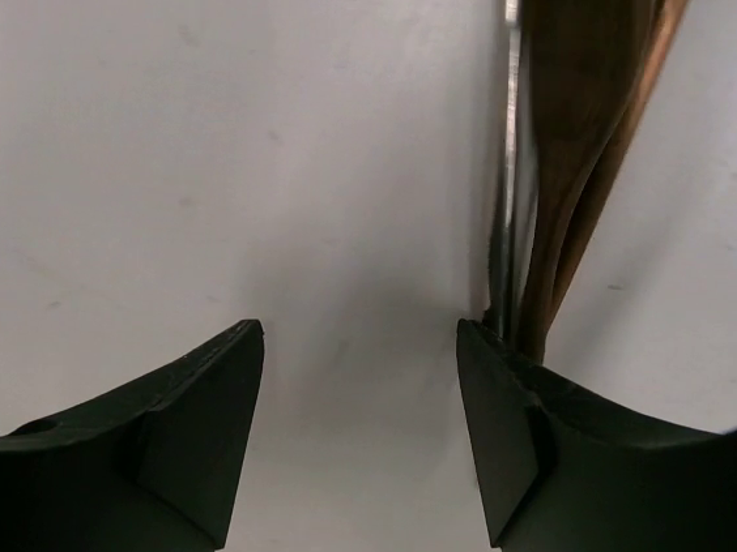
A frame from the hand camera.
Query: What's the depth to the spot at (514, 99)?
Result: 124 mm
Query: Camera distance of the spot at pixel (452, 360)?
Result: 153 mm
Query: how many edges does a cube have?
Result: a cube has 12 edges.
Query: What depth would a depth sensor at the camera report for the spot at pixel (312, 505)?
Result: 185 mm
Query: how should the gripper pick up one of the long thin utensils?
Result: pinch it gently across its narrow part
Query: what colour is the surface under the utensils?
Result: white or light grey
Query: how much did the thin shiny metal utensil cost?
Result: i can't tell its price from a photo.
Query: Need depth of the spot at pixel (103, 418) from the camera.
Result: 80 mm
